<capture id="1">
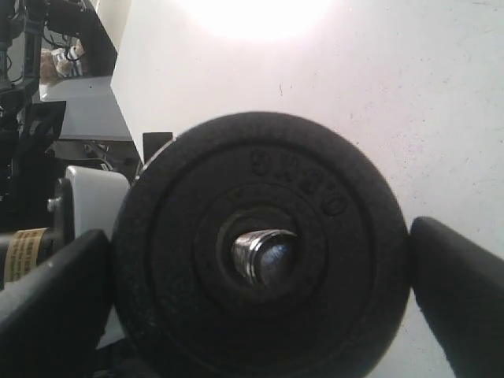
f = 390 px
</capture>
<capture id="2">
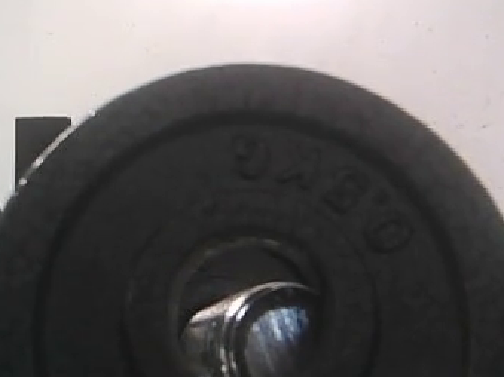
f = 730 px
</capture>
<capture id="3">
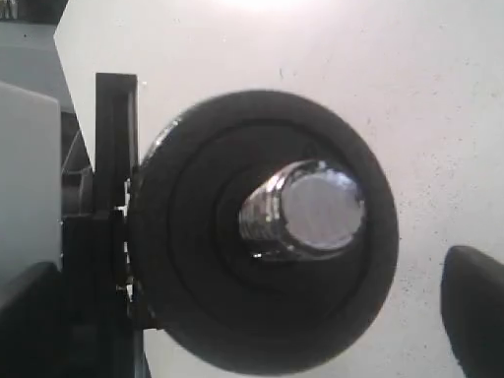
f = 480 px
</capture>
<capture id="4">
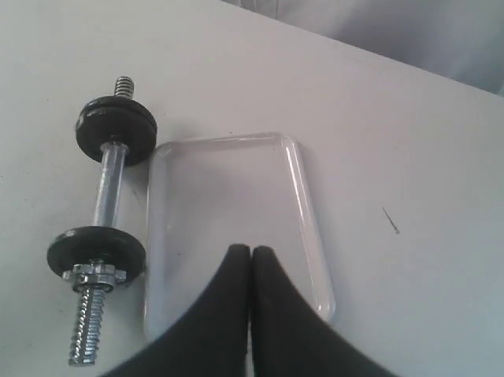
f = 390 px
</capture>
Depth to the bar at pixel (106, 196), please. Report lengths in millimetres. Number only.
436
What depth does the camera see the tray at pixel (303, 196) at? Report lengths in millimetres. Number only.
490
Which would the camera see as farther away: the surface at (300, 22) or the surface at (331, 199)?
surface at (300, 22)
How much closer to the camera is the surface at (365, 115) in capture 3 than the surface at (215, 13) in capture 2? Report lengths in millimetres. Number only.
176
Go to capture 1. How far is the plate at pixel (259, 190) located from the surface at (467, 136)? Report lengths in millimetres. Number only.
213
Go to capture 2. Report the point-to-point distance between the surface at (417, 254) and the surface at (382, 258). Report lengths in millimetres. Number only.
5
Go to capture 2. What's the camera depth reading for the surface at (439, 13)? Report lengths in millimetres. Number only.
365
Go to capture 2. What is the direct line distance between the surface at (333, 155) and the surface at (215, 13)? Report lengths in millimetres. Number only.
431
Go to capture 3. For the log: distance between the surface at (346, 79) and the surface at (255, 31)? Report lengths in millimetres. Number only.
133
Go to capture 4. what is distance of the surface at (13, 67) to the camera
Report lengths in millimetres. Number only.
673
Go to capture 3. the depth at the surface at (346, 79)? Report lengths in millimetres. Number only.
362
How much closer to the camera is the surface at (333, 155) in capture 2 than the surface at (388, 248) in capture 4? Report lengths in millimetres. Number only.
345
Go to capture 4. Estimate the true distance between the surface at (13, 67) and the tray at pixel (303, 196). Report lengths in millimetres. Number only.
551
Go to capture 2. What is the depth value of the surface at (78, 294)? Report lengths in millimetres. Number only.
100
